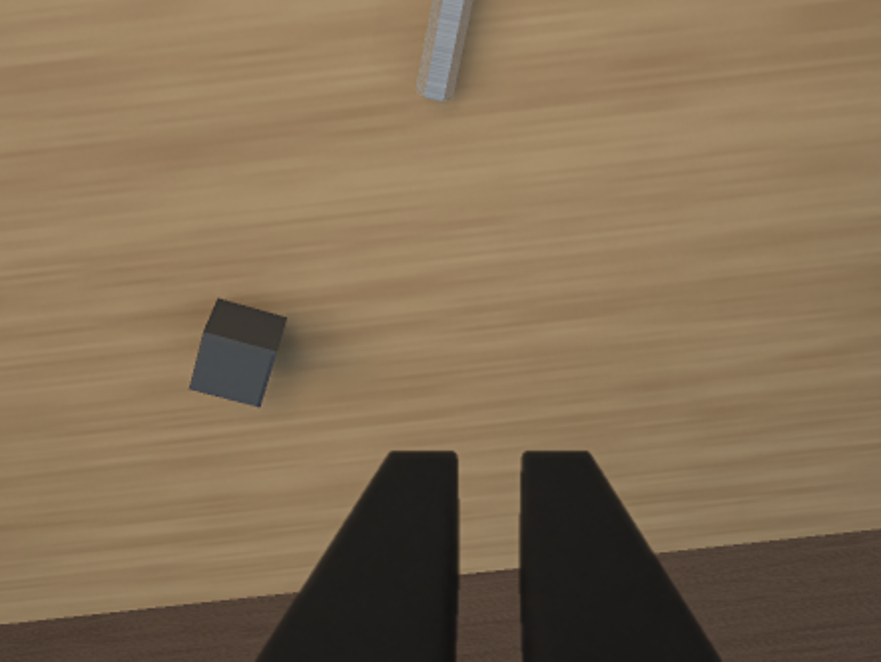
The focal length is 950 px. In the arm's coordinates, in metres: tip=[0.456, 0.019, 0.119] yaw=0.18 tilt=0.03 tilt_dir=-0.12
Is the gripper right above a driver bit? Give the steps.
Driver bit: pixel (449, 20)
Where the gripper would land: (469, 29)
Offset right in the image ≈ -0.004 m
Offset up in the image ≈ 0.004 m
Image right, in the arm's axes = (cos(yaw), sin(yaw)) = (cos(0.18), sin(0.18)) = (0.984, 0.179)
Image up, in the arm's axes = (-sin(yaw), cos(yaw)) = (-0.179, 0.984)
Move = offset right * image right + offset up * image up = -0.004 * (0.984, 0.179) + 0.004 * (-0.179, 0.984) = (-0.005, 0.003) m
Target = tip + move = (0.456, 0.019) + (-0.005, 0.003) = (0.451, 0.022) m
Distance to move = sqrt((-0.005)^2 + 0.003^2) = 0.006 m
Lined up (within 0.02 m)? 0.006 < 0.02, so yes
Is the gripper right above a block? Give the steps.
Block: pixel (238, 353)
Where the gripper would land: (469, 29)
Offset right in the image ≈ -0.064 m
Offset up in the image ≈ -0.084 m
Image right, in the arm's axes = (cos(yaw), sin(yaw)) = (cos(0.18), sin(0.18)) = (0.984, 0.179)
Image up, in the arm's axes = (-sin(yaw), cos(yaw)) = (-0.179, 0.984)
Move = offset right * image right + offset up * image up = -0.064 * (0.984, 0.179) + (-0.084) * (-0.179, 0.984) = (-0.048, -0.094) m
Target = tip + move = (0.456, 0.019) + (-0.048, -0.094) = (0.408, -0.075) m
Distance to move = sqrt((-0.048)^2 + (-0.094)^2) = 0.106 m
Lined up (within 0.02 m)? 0.106 >= 0.02, so no
